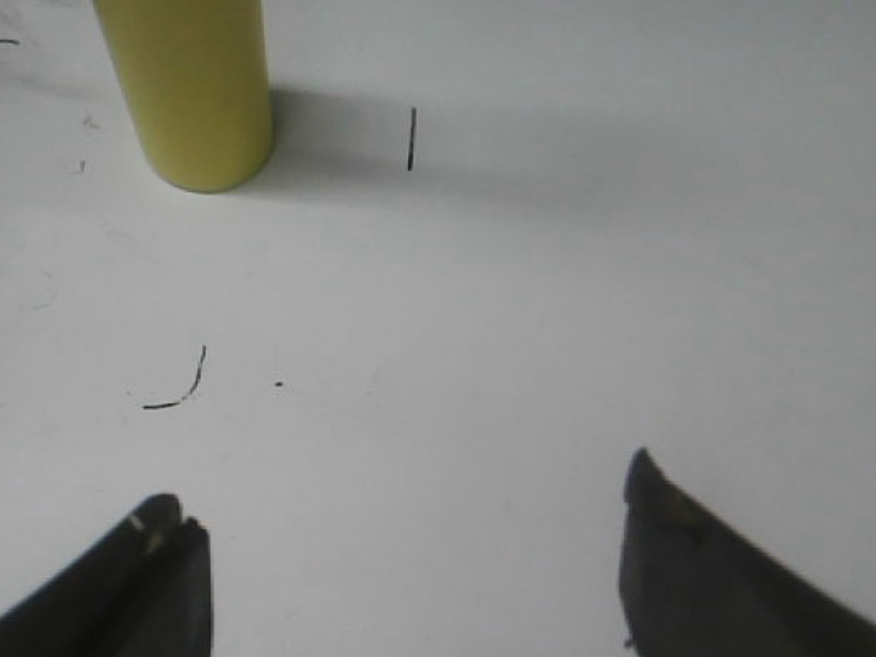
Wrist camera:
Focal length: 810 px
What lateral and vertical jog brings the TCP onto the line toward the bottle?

Left: 8.0 cm, up: 7.1 cm

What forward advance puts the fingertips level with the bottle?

21.0 cm

